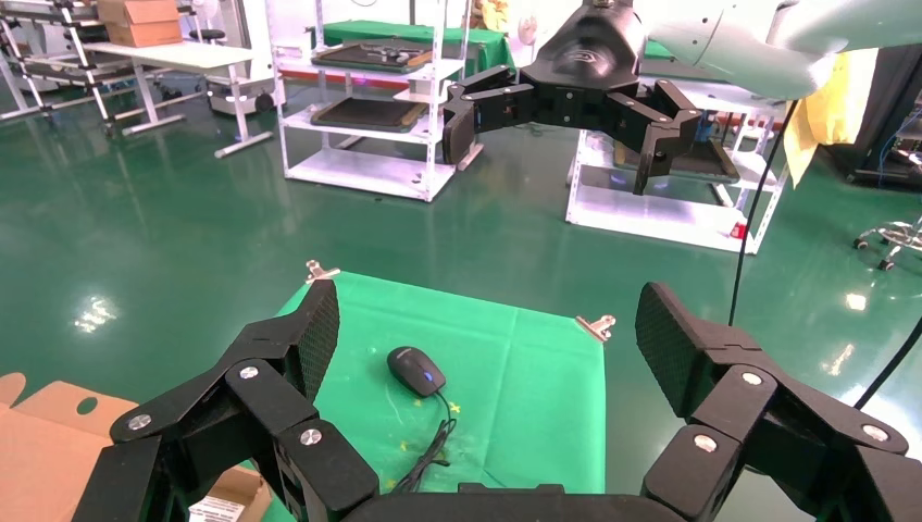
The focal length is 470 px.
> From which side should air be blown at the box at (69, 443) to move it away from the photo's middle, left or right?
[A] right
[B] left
A
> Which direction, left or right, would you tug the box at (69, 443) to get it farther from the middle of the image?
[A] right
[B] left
B
